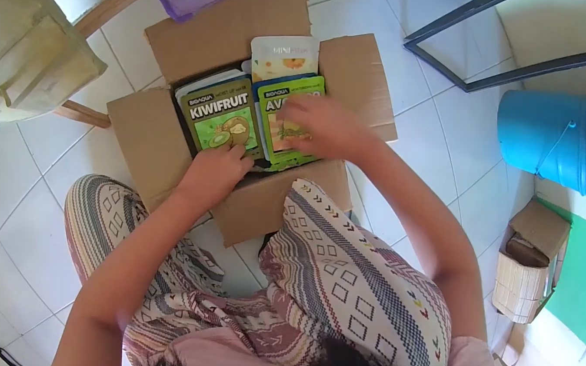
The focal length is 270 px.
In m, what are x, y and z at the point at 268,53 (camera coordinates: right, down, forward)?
(-0.033, -0.207, 0.390)

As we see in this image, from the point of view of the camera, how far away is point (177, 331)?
1.139 ft

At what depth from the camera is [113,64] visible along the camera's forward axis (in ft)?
1.36

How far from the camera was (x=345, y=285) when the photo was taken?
227 mm

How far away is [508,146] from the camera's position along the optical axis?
2.356ft

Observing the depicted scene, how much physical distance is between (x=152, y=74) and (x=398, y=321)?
1.750 ft

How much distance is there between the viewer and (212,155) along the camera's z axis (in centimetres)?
38.2

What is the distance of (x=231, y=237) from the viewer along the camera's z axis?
0.46 metres

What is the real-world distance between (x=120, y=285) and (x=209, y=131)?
0.27 meters

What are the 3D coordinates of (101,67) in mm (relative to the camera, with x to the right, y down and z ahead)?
(-247, -165, 266)

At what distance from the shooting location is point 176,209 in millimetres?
324

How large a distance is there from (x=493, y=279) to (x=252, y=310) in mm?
1090

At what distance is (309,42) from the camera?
15.82 inches

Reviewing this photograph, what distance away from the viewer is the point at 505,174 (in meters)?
0.74

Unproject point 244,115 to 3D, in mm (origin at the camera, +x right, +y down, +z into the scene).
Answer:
(-78, -113, 427)
